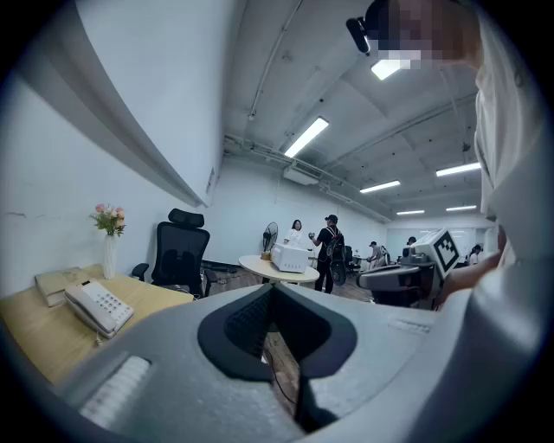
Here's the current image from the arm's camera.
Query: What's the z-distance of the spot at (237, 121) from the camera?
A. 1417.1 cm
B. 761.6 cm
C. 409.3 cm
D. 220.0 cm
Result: D
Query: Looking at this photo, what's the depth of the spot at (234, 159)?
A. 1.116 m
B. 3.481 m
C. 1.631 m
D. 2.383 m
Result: B
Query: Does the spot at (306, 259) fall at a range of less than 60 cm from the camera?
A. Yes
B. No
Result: B
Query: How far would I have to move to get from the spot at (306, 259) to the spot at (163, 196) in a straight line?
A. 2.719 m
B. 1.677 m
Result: B
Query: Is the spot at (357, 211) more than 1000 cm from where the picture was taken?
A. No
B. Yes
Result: A
